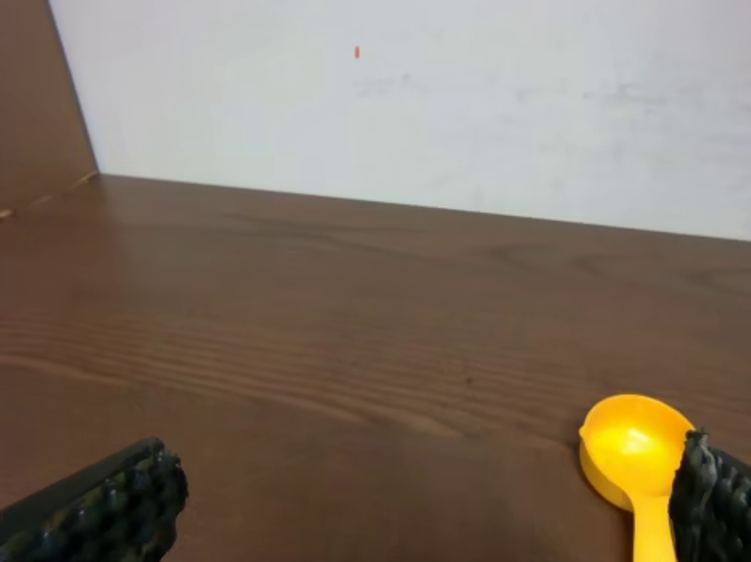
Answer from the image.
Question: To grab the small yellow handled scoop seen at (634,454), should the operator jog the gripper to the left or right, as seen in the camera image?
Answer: Right

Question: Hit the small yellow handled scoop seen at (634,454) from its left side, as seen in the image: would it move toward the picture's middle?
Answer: No

